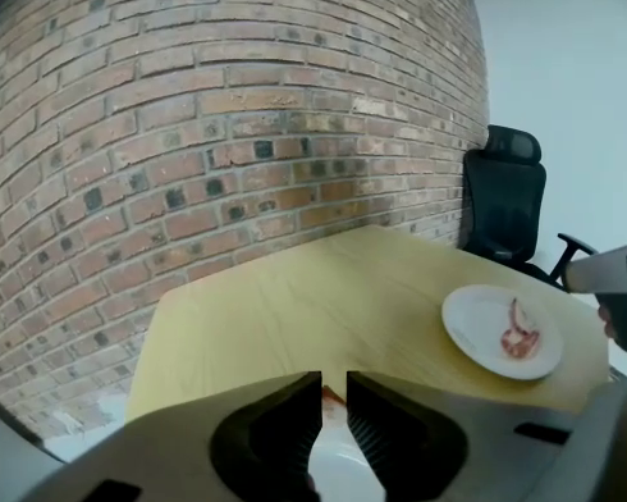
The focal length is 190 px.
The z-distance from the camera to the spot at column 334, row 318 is 23.6 cm.
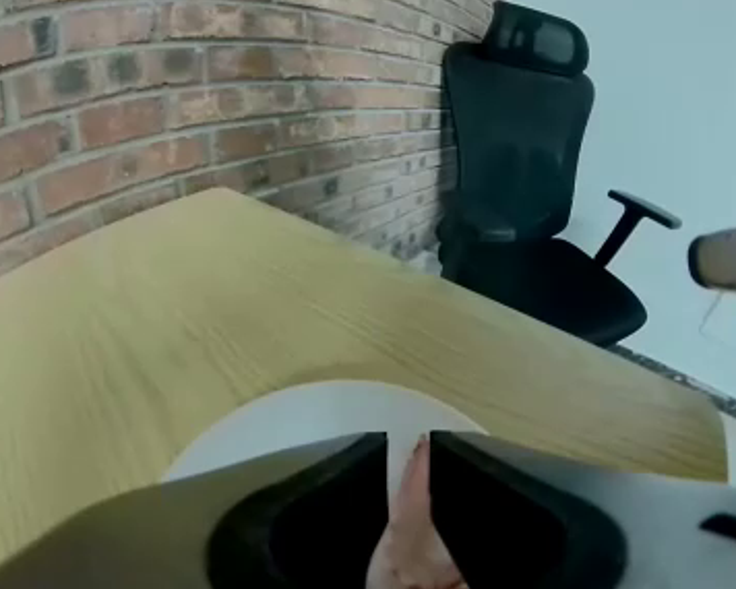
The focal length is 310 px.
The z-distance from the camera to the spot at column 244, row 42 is 36.4 cm.
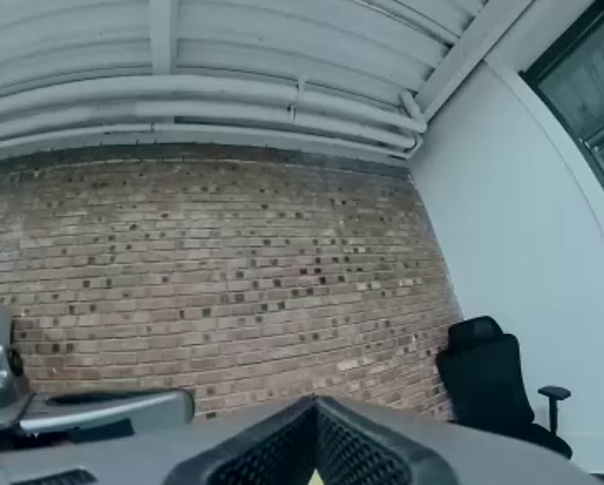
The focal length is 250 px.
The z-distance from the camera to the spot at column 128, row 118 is 129.3 cm.
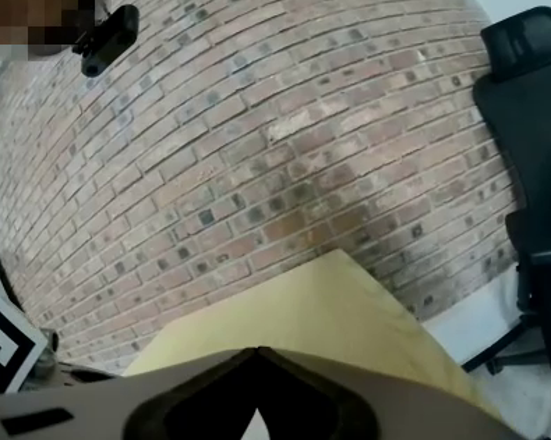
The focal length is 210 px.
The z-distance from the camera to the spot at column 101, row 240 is 59.5 cm.
